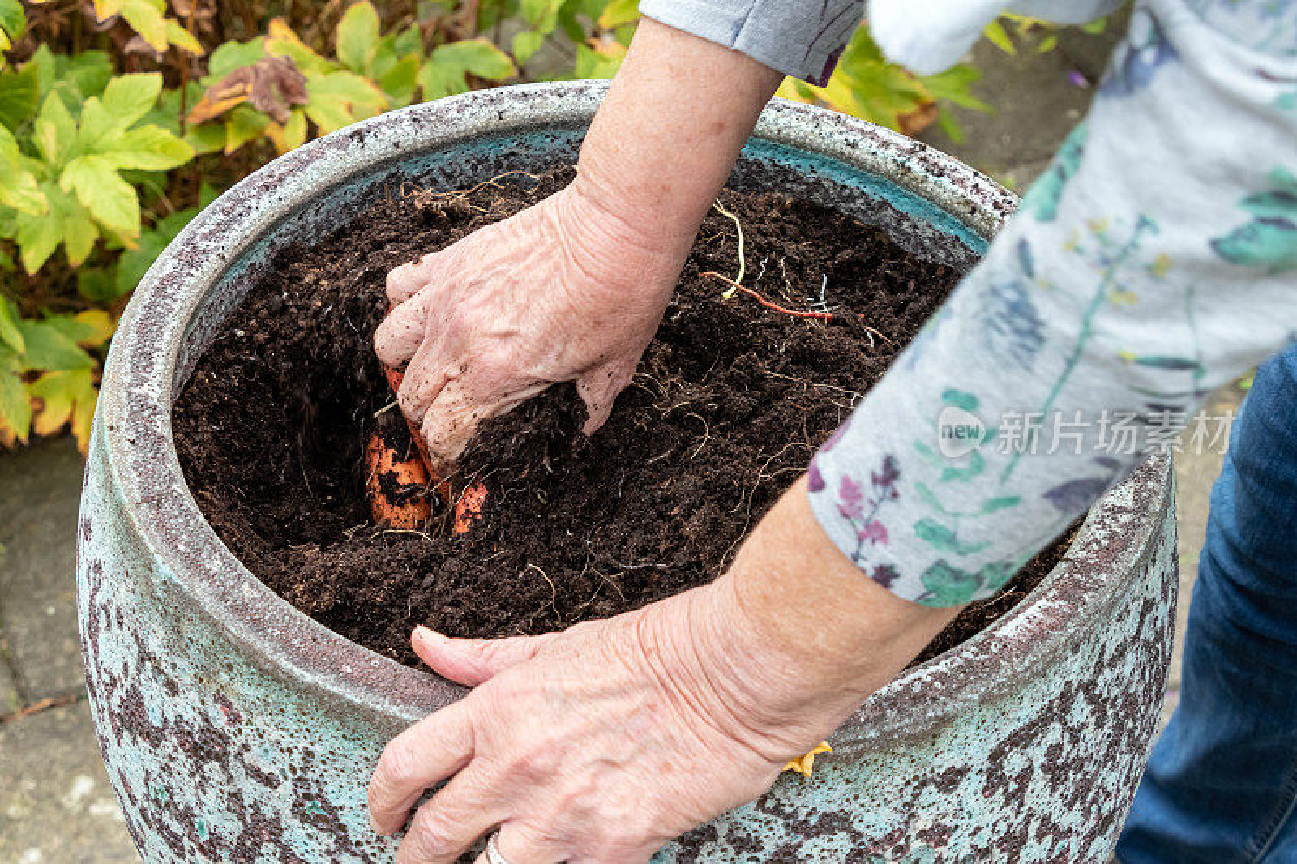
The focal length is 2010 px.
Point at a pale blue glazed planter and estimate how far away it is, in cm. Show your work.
Position in the image: (329, 707)
Edges: (86, 496), (1164, 642)
Span in the image = sqrt((1164 - 86)^2 + (642 - 496)^2) = 1088 px
Real span ≈ 46.3 cm
Depth = focal length * real span / span in the image = 2010 * 46.3 / 1088 = 85.5 cm
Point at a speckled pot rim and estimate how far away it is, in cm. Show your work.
Position in the image: (422, 689)
Edges: (114, 365), (1160, 495)
Span in the image = sqrt((1160 - 114)^2 + (495 - 365)^2) = 1054 px
Real span ≈ 45.7 cm
Depth = focal length * real span / span in the image = 2010 * 45.7 / 1054 = 87.2 cm
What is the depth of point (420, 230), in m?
1.05
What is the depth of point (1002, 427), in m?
0.69
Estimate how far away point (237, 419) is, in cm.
97.8
